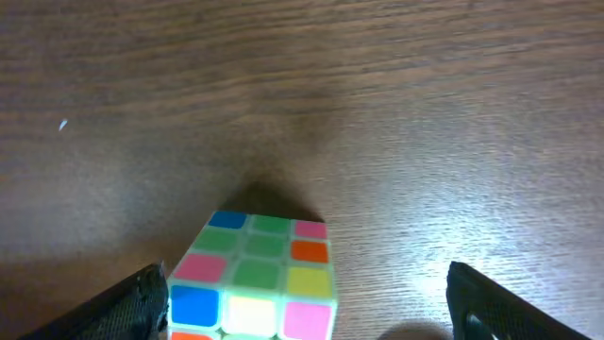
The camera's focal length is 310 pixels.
Prompt: What two moves in the plane perpendicular to the gripper's axis would put the TCP in line with the multicoloured puzzle cube at (252,283)?
Response: 0.6 inches to the left; 0.2 inches down.

